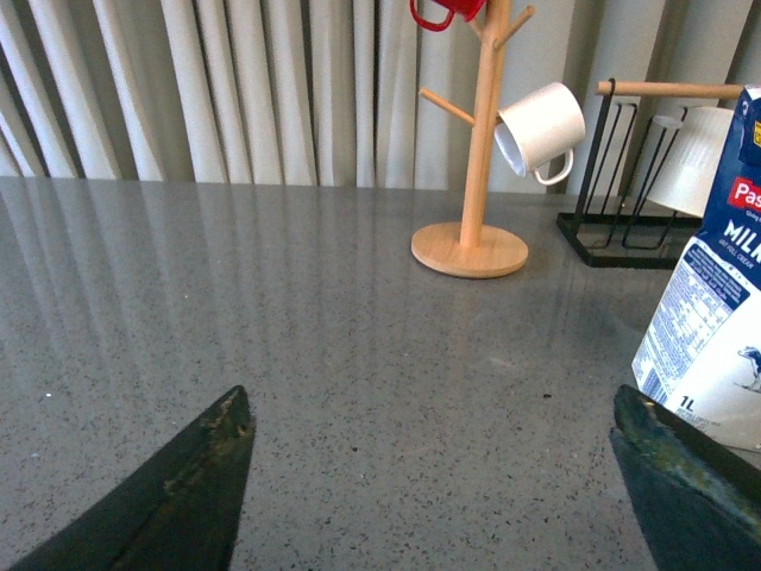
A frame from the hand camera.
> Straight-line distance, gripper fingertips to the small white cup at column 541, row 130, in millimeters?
The fingertips are 406 millimeters from the small white cup at column 541, row 130.
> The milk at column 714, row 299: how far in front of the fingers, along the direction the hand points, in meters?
0.152 meters ahead.
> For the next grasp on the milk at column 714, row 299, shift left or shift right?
Right, judging by the image.
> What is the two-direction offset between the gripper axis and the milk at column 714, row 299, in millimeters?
In the tool frame, pointing the fingers straight at the milk at column 714, row 299 calls for a shift of 181 millimeters right and 68 millimeters down.
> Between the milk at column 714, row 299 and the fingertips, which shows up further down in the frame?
The fingertips are further down in the frame.
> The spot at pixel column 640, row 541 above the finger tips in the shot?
No.
